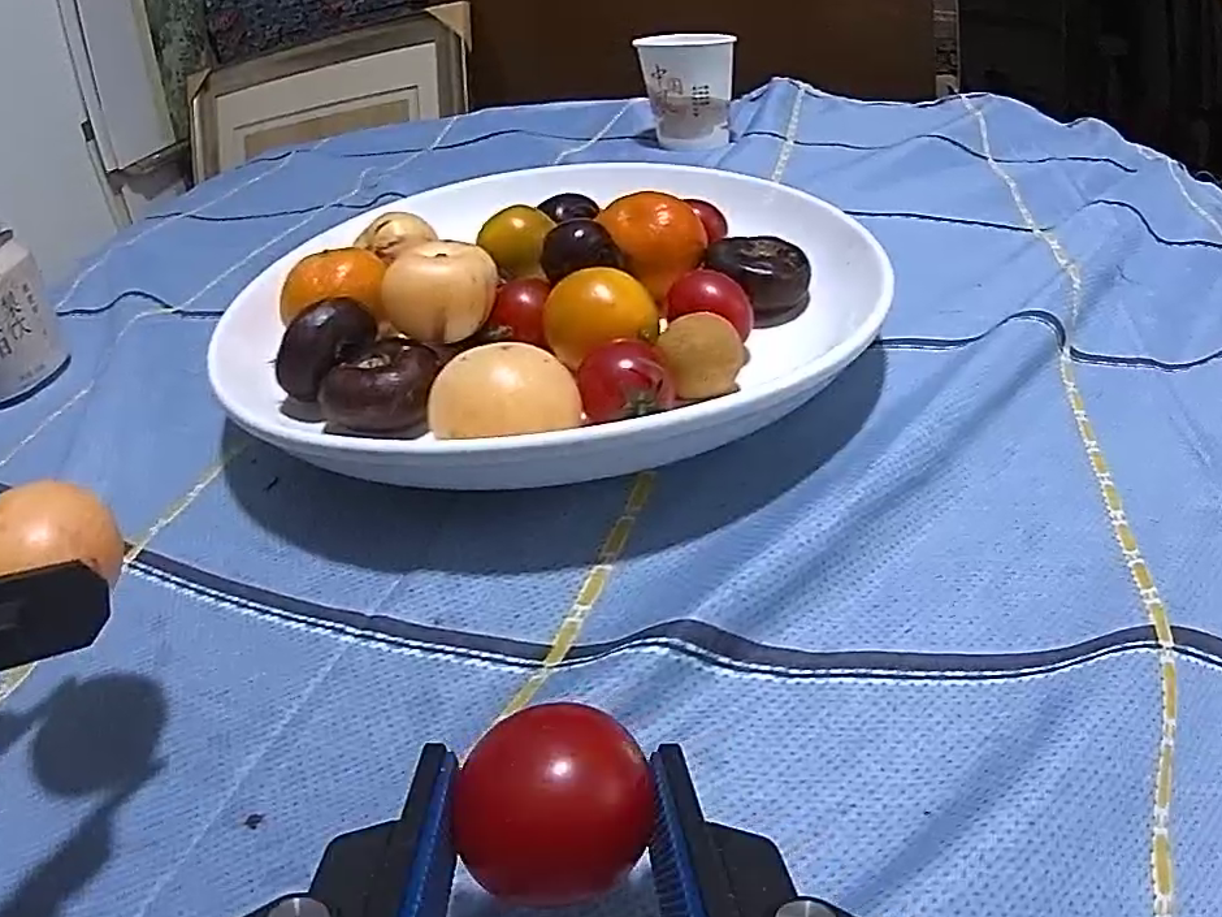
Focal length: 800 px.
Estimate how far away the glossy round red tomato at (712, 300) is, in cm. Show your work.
Real span ~ 2.9 cm
Edges: (669, 288), (753, 312)
Span in pixels = sqrt((753 - 669)**2 + (312 - 288)**2) = 87 px
Depth = focal length * real span / span in pixels = 800 * 2.9 / 87 = 26.7 cm
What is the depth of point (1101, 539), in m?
0.187
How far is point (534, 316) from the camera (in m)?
0.265
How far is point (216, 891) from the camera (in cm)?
15.0
